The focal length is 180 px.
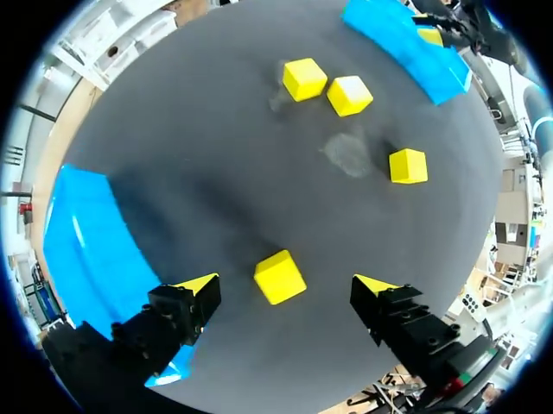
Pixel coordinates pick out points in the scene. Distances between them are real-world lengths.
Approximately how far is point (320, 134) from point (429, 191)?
155 mm

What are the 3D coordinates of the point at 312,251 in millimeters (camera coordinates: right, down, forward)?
(25, 37, 161)

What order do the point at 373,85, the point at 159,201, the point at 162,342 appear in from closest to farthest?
1. the point at 162,342
2. the point at 159,201
3. the point at 373,85

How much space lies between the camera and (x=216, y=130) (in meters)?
0.15

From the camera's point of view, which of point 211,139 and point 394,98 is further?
point 394,98

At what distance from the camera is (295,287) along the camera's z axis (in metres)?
0.13

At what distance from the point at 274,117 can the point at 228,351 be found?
0.827 ft

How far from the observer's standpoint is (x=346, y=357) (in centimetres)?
16.8

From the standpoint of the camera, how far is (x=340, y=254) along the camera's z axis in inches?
6.47

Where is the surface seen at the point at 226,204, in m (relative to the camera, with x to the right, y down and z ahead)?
(-0.051, -0.005, 0.153)

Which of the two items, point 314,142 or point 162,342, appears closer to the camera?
point 162,342

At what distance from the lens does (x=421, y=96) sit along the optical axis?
177 mm

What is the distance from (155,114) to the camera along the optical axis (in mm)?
142

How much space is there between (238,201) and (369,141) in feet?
0.48

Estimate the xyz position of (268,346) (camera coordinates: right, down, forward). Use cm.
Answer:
(-1.8, 14.7, 15.7)

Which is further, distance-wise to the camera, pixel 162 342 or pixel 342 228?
pixel 342 228

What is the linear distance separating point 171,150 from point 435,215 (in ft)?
1.04

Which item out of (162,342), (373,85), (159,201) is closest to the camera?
(162,342)

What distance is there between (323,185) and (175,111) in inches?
6.75

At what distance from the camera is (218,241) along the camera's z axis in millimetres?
152

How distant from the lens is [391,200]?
0.17 meters

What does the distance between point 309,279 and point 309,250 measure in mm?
28

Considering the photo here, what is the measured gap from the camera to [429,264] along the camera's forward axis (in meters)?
0.18
